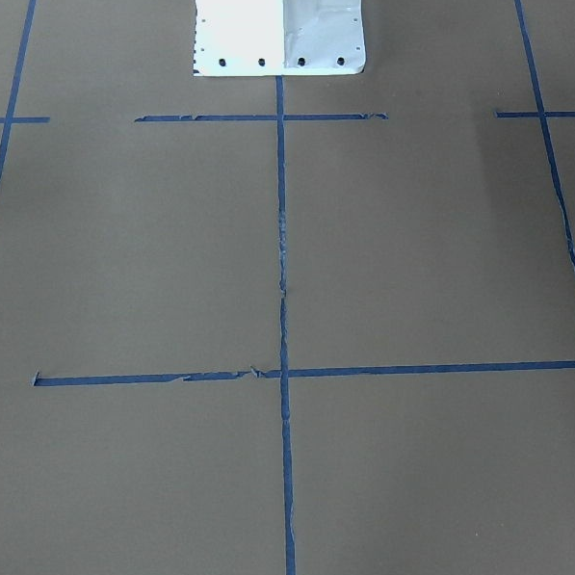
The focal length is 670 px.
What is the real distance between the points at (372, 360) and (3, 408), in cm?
45.1
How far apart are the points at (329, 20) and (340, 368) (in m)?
0.569
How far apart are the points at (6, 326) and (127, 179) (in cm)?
25.6
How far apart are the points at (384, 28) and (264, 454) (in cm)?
69.8
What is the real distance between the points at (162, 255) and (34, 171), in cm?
22.9
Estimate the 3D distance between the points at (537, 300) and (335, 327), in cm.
27.3
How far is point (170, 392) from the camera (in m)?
0.818
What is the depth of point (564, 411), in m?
0.832
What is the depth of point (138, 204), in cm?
92.5
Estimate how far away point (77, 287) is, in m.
0.871
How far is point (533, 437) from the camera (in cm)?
81.4
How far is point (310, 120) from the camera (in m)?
0.996
